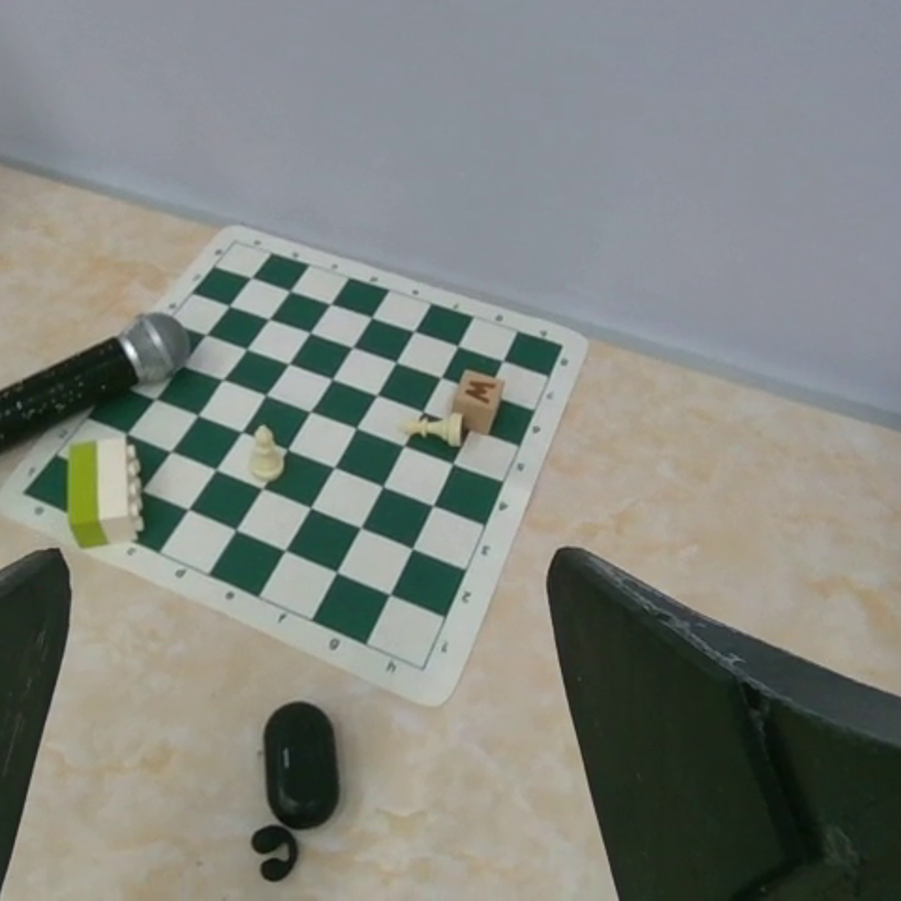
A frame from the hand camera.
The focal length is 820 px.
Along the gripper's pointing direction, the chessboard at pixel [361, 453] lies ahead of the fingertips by 30 cm.
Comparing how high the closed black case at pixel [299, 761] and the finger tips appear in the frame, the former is lower.
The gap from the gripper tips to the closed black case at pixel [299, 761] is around 32 cm.
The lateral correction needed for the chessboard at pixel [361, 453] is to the right.
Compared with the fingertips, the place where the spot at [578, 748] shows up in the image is lower.
